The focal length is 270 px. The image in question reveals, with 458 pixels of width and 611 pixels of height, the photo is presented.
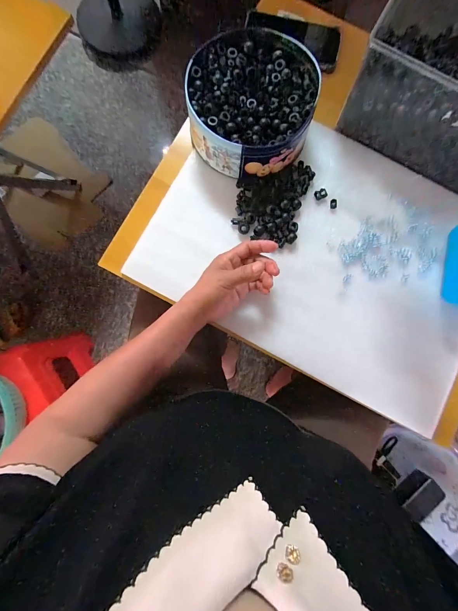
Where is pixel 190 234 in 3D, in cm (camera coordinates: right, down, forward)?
(-6.5, -12.1, 46.1)

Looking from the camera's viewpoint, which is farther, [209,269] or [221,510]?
[209,269]

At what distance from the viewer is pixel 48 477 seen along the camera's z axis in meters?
0.23

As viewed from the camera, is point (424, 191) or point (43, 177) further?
point (43, 177)

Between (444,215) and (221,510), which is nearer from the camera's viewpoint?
(221,510)

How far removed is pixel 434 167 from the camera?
41.3 cm

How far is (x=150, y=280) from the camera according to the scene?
44.4 centimetres

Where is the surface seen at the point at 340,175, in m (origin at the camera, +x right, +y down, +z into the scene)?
(0.178, -0.208, 0.433)

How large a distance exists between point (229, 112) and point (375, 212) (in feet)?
0.88

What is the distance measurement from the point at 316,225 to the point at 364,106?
0.19 metres

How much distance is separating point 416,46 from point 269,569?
660 millimetres

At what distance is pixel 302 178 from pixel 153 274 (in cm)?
28.5

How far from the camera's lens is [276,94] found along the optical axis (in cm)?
39.8

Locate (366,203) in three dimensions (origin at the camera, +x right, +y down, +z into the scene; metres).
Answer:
(0.220, -0.162, 0.430)

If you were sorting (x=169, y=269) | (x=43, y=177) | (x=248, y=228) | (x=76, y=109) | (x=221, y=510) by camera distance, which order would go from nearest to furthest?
(x=221, y=510), (x=248, y=228), (x=169, y=269), (x=76, y=109), (x=43, y=177)

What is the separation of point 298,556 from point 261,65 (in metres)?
0.56

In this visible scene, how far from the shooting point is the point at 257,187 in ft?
1.40

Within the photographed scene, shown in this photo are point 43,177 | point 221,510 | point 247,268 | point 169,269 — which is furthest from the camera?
point 43,177

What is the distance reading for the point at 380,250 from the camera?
42.1cm

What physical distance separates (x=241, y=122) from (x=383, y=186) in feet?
0.81

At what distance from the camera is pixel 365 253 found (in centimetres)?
41.8

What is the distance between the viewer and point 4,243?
2.716 ft

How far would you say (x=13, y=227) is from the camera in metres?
0.80
